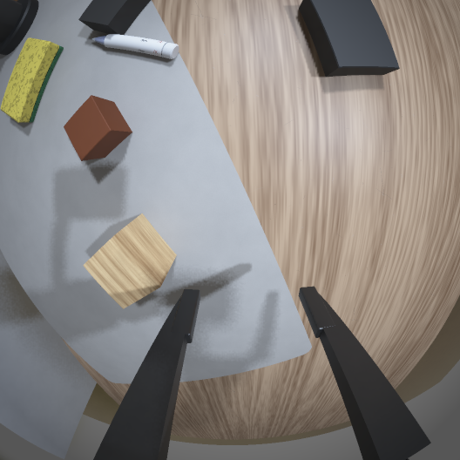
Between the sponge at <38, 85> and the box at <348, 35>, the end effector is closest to the box.
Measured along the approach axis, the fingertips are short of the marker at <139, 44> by 0.05 m.
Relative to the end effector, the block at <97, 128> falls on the left.
